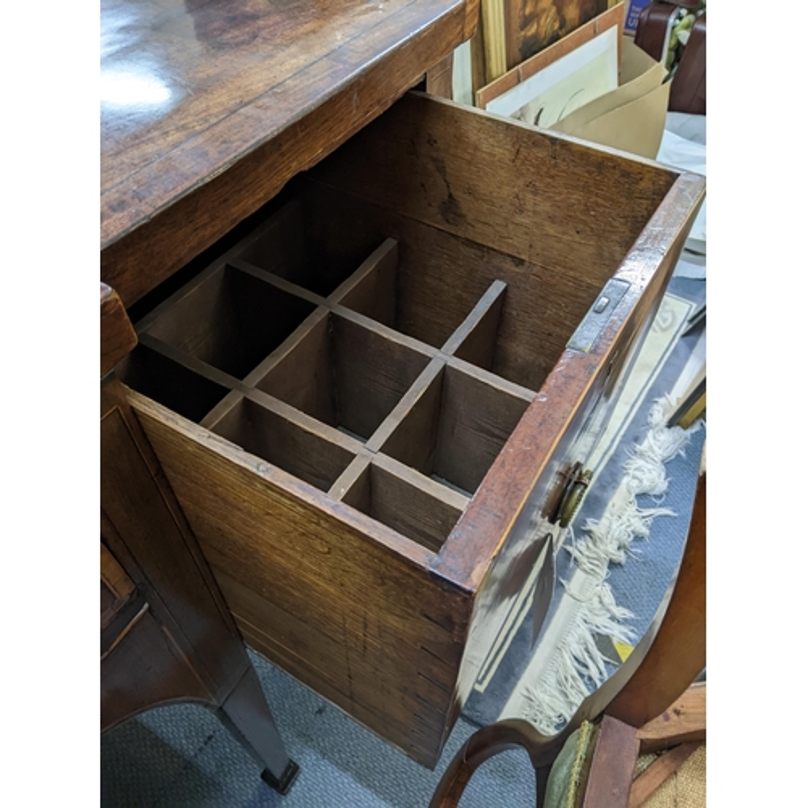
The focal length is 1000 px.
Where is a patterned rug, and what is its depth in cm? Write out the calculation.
Pixel: (610, 540)
Edge pixels: (532, 721), (703, 285)
Size in pixels = √((703 − 532)² + (721 − 285)²) = 468 px
Real size ≈ 58.3 cm
Depth = focal length × real size ÷ size in pixels = 1000 × 58.3 ÷ 468 = 124.6 cm
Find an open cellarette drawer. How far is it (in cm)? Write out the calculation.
Pixel: (406, 395)
Edge pixels: (275, 661), (532, 128)
Size in pixels = √((532 − 275)² + (661 − 128)²) = 592 px
Real size ≈ 50.3 cm
Depth = focal length × real size ÷ size in pixels = 1000 × 50.3 ÷ 592 = 85.0 cm
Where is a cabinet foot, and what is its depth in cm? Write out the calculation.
Pixel: (257, 731)
Edge pixels: (236, 685), (286, 789)
Size in pixels = √((286 − 236)² + (789 − 685)²) = 115 px
Real size ≈ 11.3 cm
Depth = focal length × real size ÷ size in pixels = 1000 × 11.3 ÷ 115 = 98.3 cm
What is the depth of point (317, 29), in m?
0.783
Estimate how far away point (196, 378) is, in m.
0.843
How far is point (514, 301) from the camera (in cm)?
96.1
